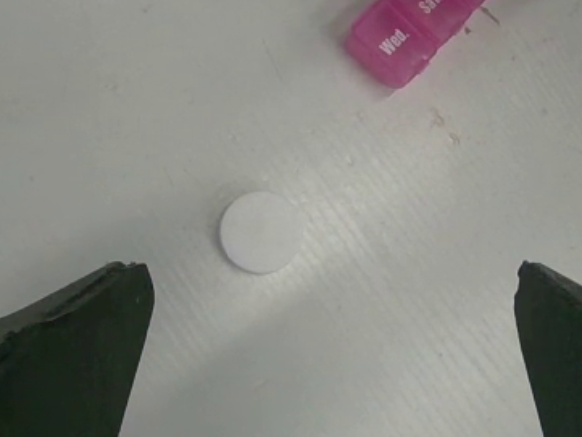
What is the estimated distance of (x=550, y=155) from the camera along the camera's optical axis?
1.089ft

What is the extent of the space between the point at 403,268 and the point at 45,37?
0.669 ft

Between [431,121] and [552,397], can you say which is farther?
[431,121]

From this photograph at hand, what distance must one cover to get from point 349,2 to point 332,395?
198 millimetres

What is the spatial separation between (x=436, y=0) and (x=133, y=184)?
0.172 metres

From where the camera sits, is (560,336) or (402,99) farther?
(402,99)

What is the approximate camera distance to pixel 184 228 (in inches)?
11.85

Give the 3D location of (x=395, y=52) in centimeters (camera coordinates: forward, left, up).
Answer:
(30.1, -5.1, 8.0)

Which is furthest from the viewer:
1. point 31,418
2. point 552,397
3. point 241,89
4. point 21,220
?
point 241,89

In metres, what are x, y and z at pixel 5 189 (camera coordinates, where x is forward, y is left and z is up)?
(0.291, 0.128, 0.013)

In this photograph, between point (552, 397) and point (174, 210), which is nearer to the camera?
point (552, 397)

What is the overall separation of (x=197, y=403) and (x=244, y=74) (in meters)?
0.158

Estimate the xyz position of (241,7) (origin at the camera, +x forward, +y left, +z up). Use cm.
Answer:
(31.5, 2.5, 10.6)

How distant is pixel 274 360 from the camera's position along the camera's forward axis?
0.988 ft

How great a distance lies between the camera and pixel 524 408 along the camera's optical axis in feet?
1.040

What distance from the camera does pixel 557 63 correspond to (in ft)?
1.108

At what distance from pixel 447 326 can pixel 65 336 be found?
0.240 meters

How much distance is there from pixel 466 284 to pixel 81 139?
0.200 metres

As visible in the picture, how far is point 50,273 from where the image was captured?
0.954 feet

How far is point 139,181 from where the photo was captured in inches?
11.81

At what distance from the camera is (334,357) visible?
0.305 m

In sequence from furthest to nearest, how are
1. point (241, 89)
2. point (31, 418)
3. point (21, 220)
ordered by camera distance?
point (241, 89)
point (21, 220)
point (31, 418)

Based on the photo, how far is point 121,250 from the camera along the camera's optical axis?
296mm
